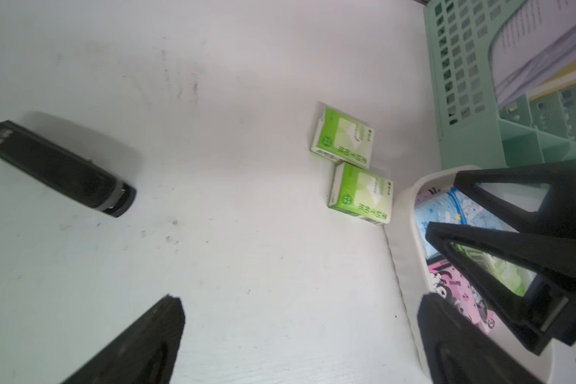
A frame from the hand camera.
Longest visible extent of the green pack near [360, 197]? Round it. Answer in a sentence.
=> The longest measurement of the green pack near [360, 197] is around 8 centimetres.
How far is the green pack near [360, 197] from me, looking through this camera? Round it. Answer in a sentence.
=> The estimated depth of the green pack near [360, 197] from the camera is 30 centimetres.
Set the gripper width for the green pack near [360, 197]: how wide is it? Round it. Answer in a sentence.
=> The span of the green pack near [360, 197] from edge to edge is 5 centimetres.
